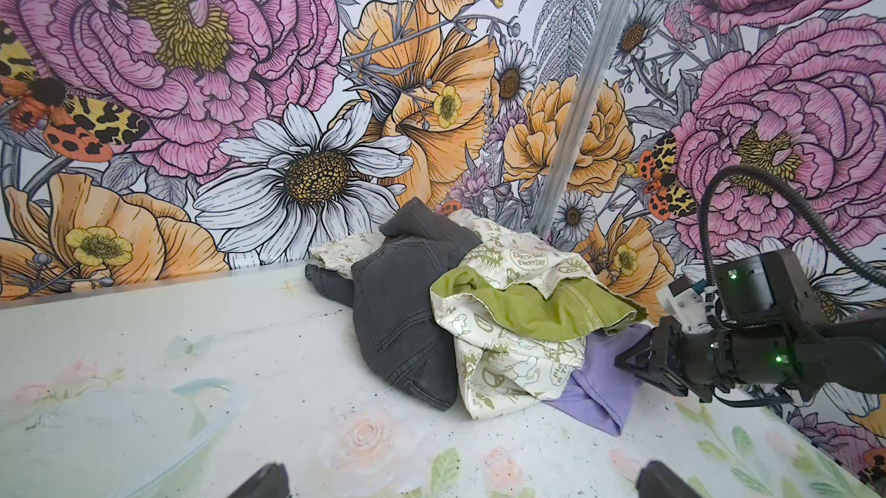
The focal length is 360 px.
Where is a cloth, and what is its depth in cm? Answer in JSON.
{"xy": [597, 397], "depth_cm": 47.4}
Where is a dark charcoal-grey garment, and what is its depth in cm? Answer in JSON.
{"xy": [407, 348], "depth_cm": 42.1}
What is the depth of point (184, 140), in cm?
46.5
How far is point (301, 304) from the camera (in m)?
0.528
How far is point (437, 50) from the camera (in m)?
0.589
